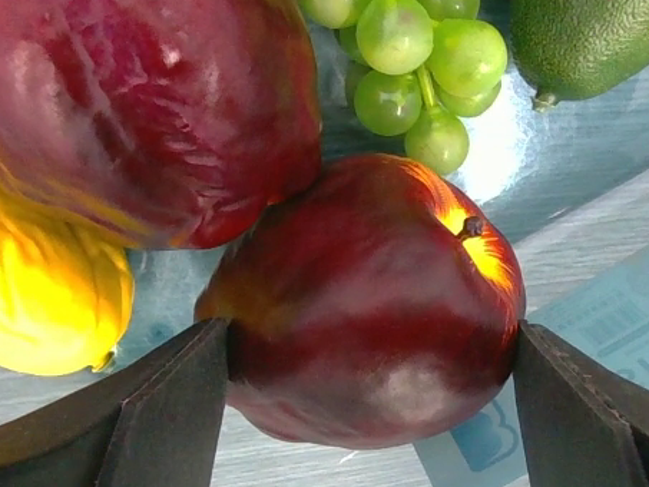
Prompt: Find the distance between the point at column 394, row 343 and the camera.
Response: about 12.6 cm

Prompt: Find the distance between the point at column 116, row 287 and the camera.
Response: about 16.7 cm

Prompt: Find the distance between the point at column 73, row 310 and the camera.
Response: about 15.3 cm

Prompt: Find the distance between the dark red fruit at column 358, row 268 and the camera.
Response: about 12.8 cm

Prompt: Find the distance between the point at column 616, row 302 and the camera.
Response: about 17.5 cm

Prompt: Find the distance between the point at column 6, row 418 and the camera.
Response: about 20.6 cm

